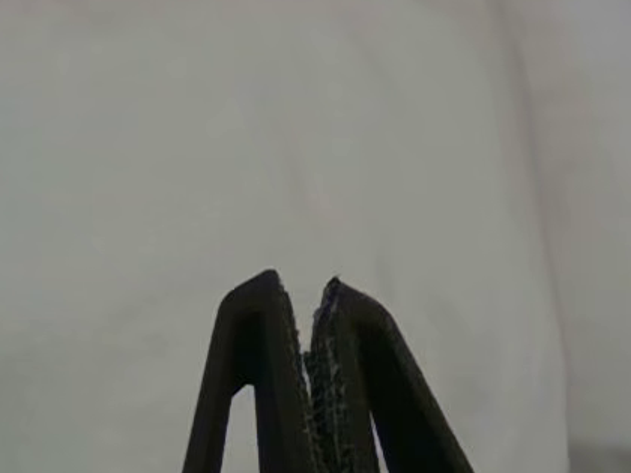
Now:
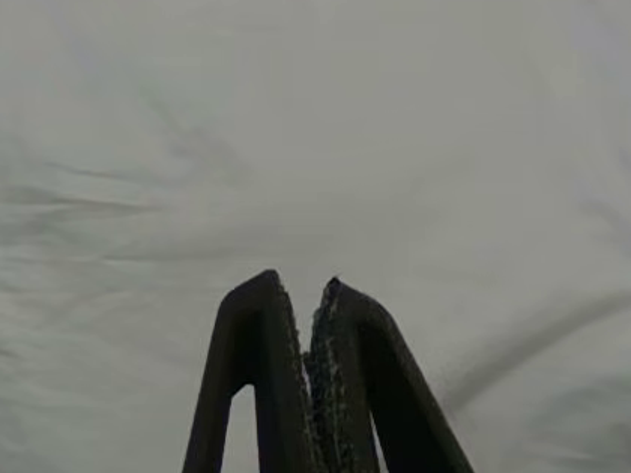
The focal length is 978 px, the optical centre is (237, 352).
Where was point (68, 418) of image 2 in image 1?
out of view
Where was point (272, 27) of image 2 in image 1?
[1, 108]
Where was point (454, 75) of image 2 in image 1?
[202, 173]
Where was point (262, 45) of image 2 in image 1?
out of view
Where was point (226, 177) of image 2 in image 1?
out of view
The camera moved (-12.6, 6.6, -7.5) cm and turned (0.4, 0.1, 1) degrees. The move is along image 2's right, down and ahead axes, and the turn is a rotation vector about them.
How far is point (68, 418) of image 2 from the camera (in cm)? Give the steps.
Same point in image 1: out of view, so can't triangulate
Depth by eye ≈ 47.5 cm
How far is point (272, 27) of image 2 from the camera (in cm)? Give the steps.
Same point in image 1: (1, 108)
Lens distortion: small
With the camera's turn undone = (1, 108) rotated by (-0.4, -0.1, -1) degrees = (-5, 119)
Shift in x = -5 − 272 = -277 px
Pixels from centre = -5 − 237 = -242 px
Depth = (focal length × move right − pixels from centre × move ahead) / shift = (978 × (-12.6) − (-242) × (-7.5)) / (-277) = (-12322.8 − 1815) / (-277) = -14137.8 / (-277) = 51.0 cm
